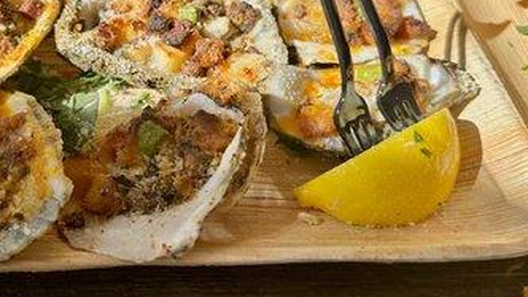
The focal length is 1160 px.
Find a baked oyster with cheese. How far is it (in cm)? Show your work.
Location: (147, 159)
Endpoints: (67, 150), (252, 175)
Span in pixels = √((252 − 67)² + (175 − 150)²) = 187 px
Real span ≈ 6.0 cm
Depth = focal length × real span / span in pixels = 1160 × 6.0 / 187 = 37.2 cm
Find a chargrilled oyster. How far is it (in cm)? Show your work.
Location: (172, 30)
Endpoints: (56, 27), (279, 35)
Span in pixels = √((279 − 56)² + (35 − 27)²) = 223 px
Real span ≈ 8.4 cm
Depth = focal length × real span / span in pixels = 1160 × 8.4 / 223 = 43.7 cm
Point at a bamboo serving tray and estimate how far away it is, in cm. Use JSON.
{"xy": [266, 213], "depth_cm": 37.6}
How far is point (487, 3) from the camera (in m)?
0.490
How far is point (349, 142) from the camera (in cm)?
39.0
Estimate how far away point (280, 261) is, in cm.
35.0
